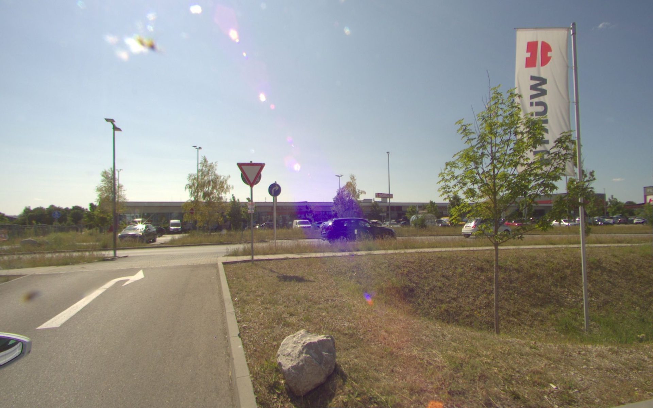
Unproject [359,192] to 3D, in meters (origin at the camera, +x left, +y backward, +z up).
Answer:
(-3.70, -37.58, 1.91)

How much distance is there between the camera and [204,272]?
8583 millimetres

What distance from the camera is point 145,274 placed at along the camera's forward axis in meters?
8.31

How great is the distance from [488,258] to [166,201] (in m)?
70.3

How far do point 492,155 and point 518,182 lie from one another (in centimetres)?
83

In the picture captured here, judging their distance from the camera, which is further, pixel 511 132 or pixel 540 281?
pixel 540 281

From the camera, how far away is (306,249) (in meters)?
14.2

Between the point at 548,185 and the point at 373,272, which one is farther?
the point at 373,272

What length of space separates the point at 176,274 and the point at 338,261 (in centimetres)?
458

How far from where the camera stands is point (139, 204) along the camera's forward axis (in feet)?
223

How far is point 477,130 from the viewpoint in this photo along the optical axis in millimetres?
7536

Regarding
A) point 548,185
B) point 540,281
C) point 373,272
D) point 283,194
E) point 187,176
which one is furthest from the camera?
point 187,176

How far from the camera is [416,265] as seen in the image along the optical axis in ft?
34.2

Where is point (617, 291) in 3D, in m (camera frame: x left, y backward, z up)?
(-9.17, -10.54, -2.46)

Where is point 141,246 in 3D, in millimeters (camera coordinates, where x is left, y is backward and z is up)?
(10476, -18881, -1978)

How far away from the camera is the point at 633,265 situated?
11695 mm

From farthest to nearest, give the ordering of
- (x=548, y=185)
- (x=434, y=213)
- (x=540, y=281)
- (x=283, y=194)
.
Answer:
(x=434, y=213) > (x=283, y=194) > (x=540, y=281) > (x=548, y=185)

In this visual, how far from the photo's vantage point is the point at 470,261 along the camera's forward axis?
1085 cm

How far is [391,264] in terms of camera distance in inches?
404

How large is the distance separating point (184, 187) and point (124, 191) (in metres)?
5.70

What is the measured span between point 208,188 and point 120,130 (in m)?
14.4

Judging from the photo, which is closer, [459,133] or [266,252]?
[459,133]

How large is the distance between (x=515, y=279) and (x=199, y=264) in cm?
970
